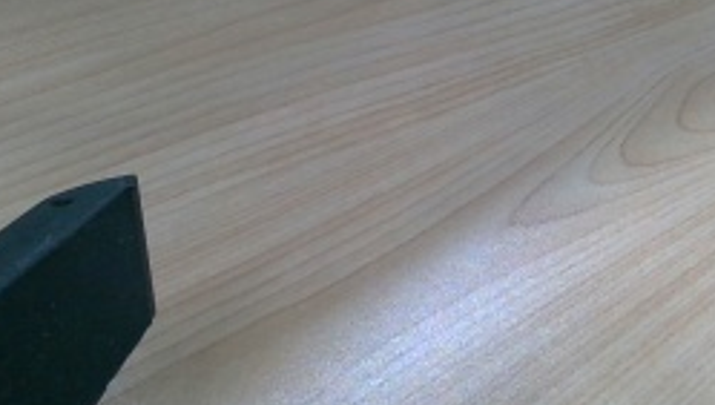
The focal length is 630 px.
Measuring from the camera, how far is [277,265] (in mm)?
191

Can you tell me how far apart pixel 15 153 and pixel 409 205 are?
13.5 cm

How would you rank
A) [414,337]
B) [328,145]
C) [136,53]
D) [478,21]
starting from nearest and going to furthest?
[414,337], [328,145], [136,53], [478,21]

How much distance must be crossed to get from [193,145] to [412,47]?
111mm

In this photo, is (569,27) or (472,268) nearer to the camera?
(472,268)

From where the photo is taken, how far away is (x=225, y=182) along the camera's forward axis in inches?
8.41

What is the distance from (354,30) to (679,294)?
0.18 m

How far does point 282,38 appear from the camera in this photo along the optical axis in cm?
27.8

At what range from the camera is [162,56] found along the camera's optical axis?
26.3 centimetres

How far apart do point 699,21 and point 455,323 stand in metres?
0.24

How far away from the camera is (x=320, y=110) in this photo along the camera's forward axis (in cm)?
24.4

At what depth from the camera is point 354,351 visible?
172mm

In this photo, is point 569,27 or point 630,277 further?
point 569,27

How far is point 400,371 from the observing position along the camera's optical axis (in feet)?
0.55

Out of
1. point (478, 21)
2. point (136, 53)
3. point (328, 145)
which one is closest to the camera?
point (328, 145)

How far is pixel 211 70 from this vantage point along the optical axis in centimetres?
25.7

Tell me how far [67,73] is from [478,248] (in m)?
0.17

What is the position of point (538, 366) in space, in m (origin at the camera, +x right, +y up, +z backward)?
(0.050, -0.045, -0.171)

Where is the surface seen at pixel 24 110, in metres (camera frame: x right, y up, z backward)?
(-0.123, 0.034, -0.233)

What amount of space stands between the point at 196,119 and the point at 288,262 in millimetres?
77

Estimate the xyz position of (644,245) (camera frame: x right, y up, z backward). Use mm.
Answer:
(96, -14, -204)

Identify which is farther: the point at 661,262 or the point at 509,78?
the point at 509,78

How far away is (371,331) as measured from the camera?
17.7 cm
